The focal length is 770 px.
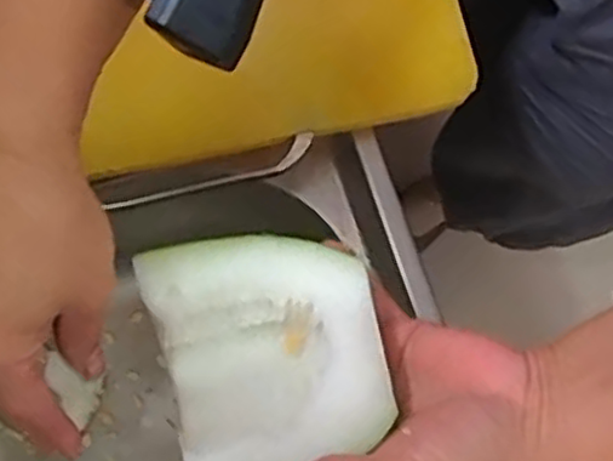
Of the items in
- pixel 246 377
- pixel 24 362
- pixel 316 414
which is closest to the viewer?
pixel 24 362

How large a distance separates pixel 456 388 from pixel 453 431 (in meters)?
0.03

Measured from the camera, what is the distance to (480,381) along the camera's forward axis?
333 mm

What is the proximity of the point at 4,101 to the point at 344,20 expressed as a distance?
235 millimetres

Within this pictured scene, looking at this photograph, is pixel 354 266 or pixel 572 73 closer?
pixel 354 266

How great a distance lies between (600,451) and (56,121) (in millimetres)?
238

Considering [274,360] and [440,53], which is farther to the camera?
[440,53]

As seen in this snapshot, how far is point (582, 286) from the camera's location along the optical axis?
1.21m

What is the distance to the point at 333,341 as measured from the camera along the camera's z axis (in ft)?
1.09

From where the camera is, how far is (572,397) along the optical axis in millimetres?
316

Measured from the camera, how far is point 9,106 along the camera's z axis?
252 millimetres

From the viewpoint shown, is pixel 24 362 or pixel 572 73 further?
pixel 572 73

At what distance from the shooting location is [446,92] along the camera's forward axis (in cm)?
42.5

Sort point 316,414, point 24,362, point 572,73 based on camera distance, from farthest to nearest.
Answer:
point 572,73, point 316,414, point 24,362

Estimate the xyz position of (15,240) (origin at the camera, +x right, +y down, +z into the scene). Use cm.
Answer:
(-10.2, 0.4, 26.4)

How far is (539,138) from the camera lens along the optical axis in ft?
2.23

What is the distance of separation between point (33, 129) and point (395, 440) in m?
0.18

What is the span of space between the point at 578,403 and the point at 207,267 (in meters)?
0.16

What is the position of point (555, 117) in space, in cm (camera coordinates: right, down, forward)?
(19.6, -9.0, 63.4)

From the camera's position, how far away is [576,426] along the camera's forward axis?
0.31 meters

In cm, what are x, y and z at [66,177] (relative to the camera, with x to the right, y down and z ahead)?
(-8.6, -1.9, 27.0)

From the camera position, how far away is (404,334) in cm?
36.1
